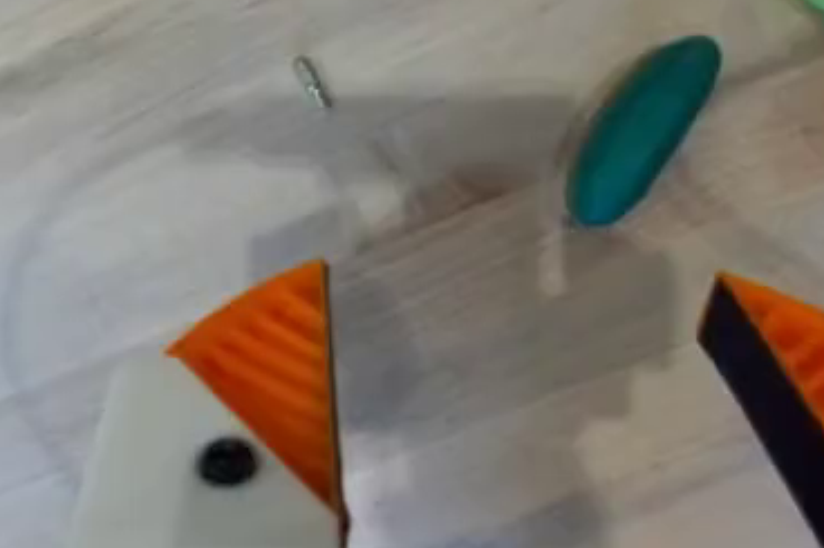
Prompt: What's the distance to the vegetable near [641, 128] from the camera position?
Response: 32.9cm

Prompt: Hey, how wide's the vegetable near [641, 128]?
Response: 3.4cm

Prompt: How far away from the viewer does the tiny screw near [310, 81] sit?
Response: 36.1cm

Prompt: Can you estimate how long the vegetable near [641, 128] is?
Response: 9.0cm

